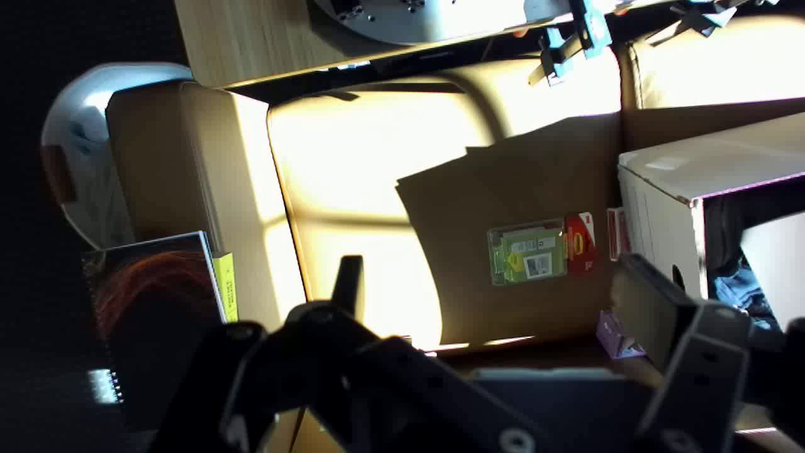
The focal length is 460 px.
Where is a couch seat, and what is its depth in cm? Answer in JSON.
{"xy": [351, 150], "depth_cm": 74.3}
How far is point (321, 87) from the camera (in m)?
0.77
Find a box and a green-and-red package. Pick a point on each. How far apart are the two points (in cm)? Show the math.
Box: pixel (664, 232), depth ≈ 58.1 cm
Green-and-red package: pixel (534, 252), depth ≈ 74.2 cm
Gap in the image plane ≈ 12.2 cm
Depth gap = 74.2 - 58.1 = 16.1 cm
Straight-line distance = sqrt(gap in the image plane^2 + depth gap^2) = sqrt(12.2^2 + 16.1^2) = 20.2 cm
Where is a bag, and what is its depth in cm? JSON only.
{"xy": [782, 263], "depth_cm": 53.5}
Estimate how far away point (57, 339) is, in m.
1.22
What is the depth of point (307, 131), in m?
0.75
